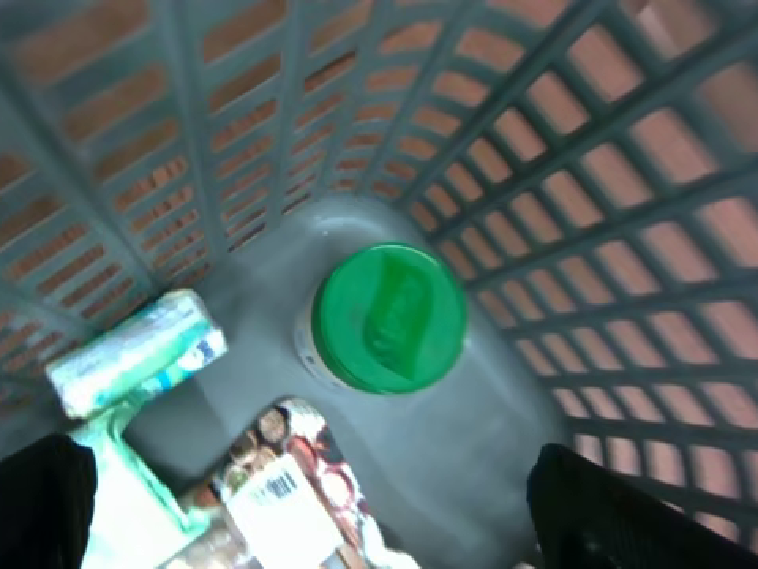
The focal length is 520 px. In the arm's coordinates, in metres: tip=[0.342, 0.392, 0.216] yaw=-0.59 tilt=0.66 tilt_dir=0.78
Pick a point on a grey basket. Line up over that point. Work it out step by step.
Grey basket: pixel (60, 147)
Going straight down, the gripper lands at: (249, 412)
Error right in the image ≈ -0.053 m
Error up in the image ≈ 0.065 m
Image right, in the arm's axes = (cos(yaw), sin(yaw)) = (cos(-0.59), sin(-0.59)) = (0.831, -0.556)
Image up, in the arm's axes = (-sin(yaw), cos(yaw)) = (0.556, 0.831)
Move = error right · image right + error up · image up = -0.053 · (0.831, -0.556) + 0.065 · (0.556, 0.831) = (-0.008, 0.083) m
Goal = tip + move = (0.342, 0.392) + (-0.008, 0.083) = (0.334, 0.475) m
Distance to move = √((-0.008)² + 0.083²) = 0.083 m
Lined up already (within 0.02 m)? 0.083 ≥ 0.02, so no
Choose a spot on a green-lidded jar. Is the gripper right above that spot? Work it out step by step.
Green-lidded jar: pixel (379, 331)
Going straight down, the gripper lands at: (249, 412)
Error right in the image ≈ 0.049 m
Error up in the image ≈ 0.038 m
Image right, in the arm's axes = (cos(yaw), sin(yaw)) = (cos(-0.59), sin(-0.59)) = (0.831, -0.556)
Image up, in the arm's axes = (-sin(yaw), cos(yaw)) = (0.556, 0.831)
Move = error right · image right + error up · image up = 0.049 · (0.831, -0.556) + 0.038 · (0.556, 0.831) = (0.062, 0.004) m
Goal = tip + move = (0.342, 0.392) + (0.062, 0.004) = (0.404, 0.396) m
Distance to move = √(0.062² + 0.004²) = 0.062 m
Lined up (within 0.02 m)? 0.062 ≥ 0.02, so no
